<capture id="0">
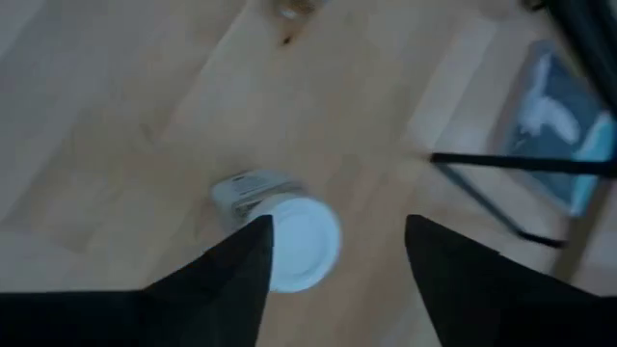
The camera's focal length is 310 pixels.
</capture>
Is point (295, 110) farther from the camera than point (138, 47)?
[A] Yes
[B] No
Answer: A
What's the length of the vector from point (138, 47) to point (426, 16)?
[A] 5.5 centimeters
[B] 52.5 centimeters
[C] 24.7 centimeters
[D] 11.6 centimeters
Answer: C
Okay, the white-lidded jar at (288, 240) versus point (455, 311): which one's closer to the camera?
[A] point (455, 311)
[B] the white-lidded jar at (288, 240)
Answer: A
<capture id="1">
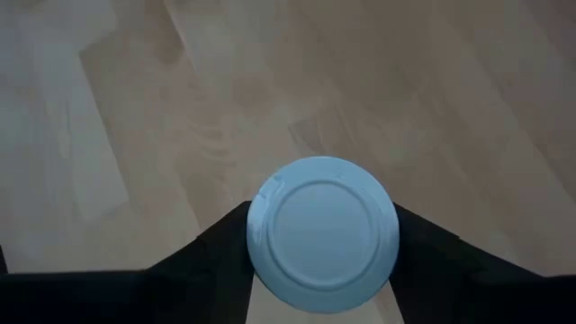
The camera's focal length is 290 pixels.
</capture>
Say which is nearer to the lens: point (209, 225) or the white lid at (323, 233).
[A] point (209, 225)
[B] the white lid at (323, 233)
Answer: B
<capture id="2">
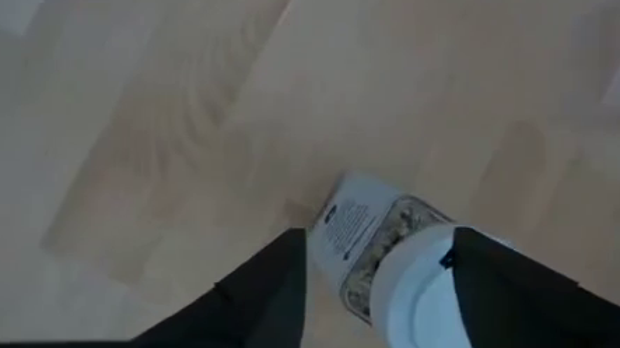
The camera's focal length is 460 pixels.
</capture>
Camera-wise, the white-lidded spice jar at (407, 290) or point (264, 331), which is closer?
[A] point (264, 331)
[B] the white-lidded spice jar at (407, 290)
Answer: A
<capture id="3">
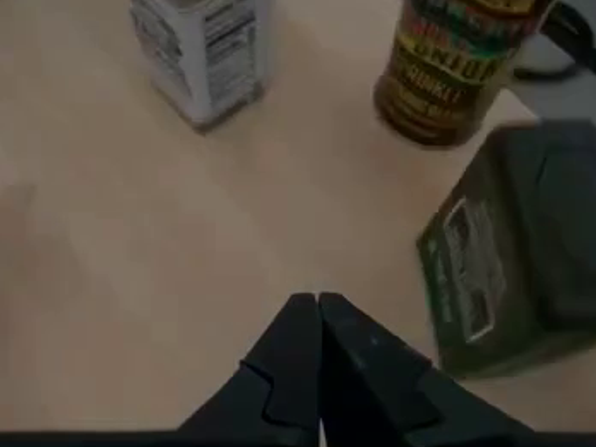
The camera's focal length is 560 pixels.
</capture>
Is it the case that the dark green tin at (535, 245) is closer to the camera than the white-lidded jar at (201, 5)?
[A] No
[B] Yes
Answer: B
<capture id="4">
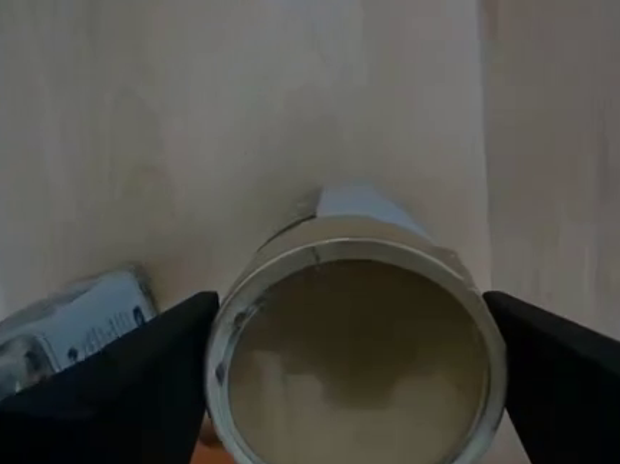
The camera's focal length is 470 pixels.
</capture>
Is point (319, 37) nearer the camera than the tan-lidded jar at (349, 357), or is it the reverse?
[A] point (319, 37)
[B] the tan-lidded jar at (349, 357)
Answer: B
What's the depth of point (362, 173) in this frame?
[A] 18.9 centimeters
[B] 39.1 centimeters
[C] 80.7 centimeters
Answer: A
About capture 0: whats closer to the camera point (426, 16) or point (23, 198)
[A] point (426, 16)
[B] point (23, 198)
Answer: B
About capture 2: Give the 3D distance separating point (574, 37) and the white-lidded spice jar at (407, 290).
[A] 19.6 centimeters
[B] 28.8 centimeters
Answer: A
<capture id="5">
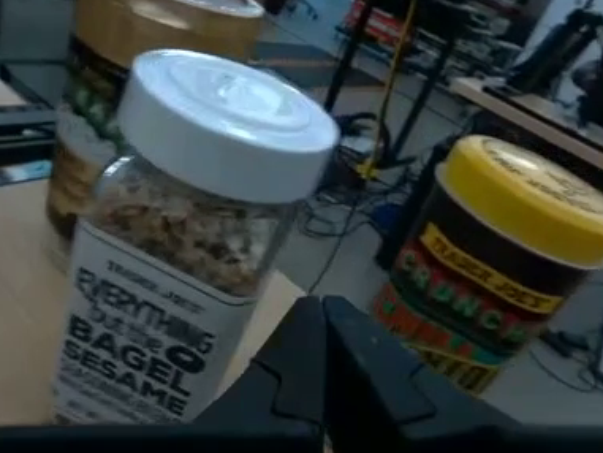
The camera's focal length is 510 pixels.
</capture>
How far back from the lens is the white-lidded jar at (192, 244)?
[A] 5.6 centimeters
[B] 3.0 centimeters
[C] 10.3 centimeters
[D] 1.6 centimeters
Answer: C
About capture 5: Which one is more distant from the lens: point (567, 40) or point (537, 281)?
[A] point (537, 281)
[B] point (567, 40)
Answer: B
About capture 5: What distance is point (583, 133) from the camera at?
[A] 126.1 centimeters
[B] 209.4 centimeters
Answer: B
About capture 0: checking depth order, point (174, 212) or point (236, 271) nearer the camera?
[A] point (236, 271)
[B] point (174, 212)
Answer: A
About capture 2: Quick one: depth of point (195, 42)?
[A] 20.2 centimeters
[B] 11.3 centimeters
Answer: A
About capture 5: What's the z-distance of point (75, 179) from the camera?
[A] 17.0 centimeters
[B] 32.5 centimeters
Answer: A
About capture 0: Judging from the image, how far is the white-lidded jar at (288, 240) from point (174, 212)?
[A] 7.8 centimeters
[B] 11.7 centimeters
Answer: B
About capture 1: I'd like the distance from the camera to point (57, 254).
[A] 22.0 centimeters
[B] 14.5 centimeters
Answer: A
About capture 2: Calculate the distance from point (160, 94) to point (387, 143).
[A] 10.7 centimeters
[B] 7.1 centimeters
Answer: A
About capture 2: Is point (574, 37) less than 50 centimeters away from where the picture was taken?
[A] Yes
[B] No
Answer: A
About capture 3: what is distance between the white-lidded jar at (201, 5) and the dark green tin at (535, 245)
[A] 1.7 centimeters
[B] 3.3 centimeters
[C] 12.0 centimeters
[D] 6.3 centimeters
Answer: C
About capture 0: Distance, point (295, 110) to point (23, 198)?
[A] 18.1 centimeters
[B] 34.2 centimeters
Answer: A
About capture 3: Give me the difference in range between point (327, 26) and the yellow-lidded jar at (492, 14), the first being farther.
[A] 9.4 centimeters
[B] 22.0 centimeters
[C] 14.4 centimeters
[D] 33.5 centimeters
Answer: A
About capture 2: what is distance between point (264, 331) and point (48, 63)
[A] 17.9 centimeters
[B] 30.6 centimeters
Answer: A
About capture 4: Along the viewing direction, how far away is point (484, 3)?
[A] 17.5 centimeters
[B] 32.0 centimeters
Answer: A
